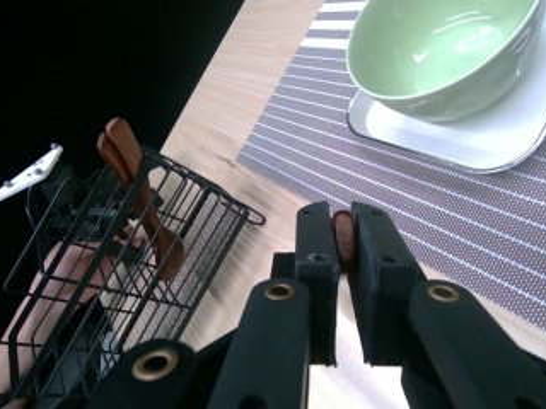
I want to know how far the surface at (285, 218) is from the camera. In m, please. roughly 0.343 meters
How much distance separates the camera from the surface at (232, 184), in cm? roughly 42.0 centimeters
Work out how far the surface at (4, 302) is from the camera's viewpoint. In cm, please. roughly 111.8 centimeters
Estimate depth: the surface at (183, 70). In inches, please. roughly 33.7 inches
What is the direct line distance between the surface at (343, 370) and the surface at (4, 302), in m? roughly 1.201 meters
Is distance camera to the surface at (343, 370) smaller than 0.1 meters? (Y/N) N
